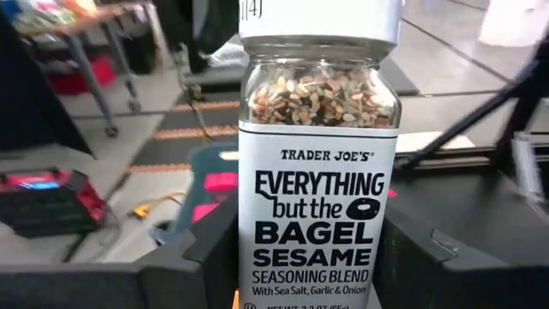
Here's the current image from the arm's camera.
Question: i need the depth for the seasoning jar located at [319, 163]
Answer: 7 centimeters.

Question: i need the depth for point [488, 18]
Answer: 354 centimeters.

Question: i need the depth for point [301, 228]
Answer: 7 centimeters.

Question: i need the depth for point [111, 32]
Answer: 288 centimeters.

